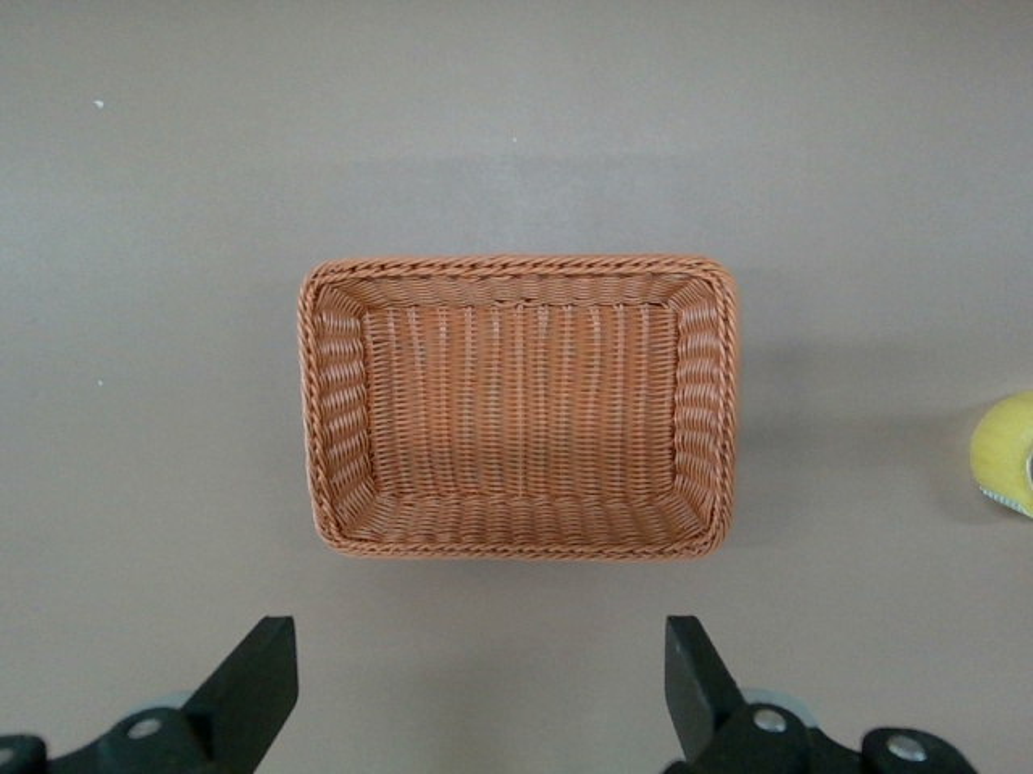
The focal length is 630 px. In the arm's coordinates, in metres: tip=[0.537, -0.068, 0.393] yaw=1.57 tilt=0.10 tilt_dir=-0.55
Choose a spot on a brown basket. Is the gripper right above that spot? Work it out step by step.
Brown basket: pixel (528, 407)
Where the gripper would land: (533, 385)
Offset right in the picture ≈ -0.005 m
Offset up in the picture ≈ -0.019 m
Picture right, in the arm's axes = (cos(yaw), sin(yaw)) = (cos(1.57), sin(1.57)) = (0.001, 1.000)
Picture up, in the arm's axes = (-sin(yaw), cos(yaw)) = (-1.000, 0.001)
Move = offset right · picture right + offset up · picture up = -0.005 · (0.001, 1.000) + (-0.019) · (-1.000, 0.001) = (0.019, -0.005) m
Target = tip + move = (0.537, -0.068) + (0.019, -0.005) = (0.556, -0.073) m
Length of the move = √(0.019² + (-0.005)²) = 0.01965 m
Lined up (within 0.02 m)? 0.01965 < 0.02, so yes
